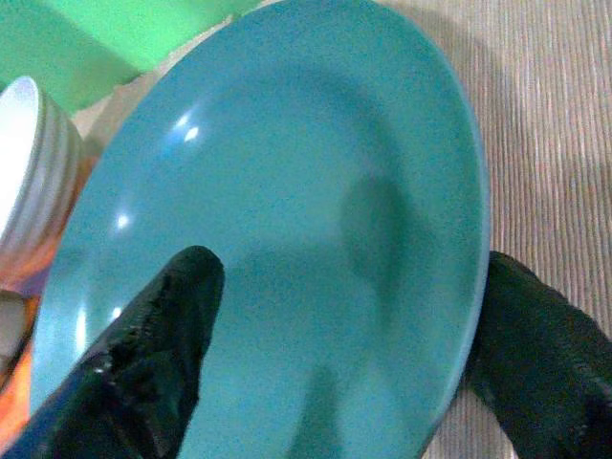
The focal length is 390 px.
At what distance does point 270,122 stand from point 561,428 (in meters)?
0.15

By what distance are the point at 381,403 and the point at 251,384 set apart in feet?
0.18

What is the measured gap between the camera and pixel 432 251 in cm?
9.3

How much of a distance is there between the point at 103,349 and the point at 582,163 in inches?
4.80

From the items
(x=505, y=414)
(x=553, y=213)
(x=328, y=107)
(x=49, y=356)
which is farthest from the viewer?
(x=49, y=356)

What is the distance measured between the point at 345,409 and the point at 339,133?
92 mm

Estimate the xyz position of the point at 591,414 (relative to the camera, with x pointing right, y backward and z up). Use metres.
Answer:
(0.043, -0.058, -0.028)

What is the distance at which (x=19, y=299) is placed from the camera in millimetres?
286

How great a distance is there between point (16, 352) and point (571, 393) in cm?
33.7

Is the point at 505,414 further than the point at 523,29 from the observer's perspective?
No

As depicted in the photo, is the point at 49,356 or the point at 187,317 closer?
the point at 187,317

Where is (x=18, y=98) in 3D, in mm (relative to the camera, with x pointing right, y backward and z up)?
(-206, -275, 90)

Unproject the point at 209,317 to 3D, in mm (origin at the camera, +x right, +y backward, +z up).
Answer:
(-23, -90, -22)

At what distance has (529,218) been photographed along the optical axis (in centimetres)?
10.7

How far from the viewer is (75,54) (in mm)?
301

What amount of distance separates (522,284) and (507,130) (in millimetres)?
65

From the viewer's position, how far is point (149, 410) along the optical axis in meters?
0.06

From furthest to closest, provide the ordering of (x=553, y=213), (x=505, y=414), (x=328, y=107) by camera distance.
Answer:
1. (x=328, y=107)
2. (x=553, y=213)
3. (x=505, y=414)

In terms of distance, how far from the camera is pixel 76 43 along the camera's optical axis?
0.29 m

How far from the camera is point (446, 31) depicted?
14.7cm

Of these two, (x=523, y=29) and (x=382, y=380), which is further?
(x=523, y=29)

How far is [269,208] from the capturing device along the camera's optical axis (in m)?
0.16

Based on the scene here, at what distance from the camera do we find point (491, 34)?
5.35 inches
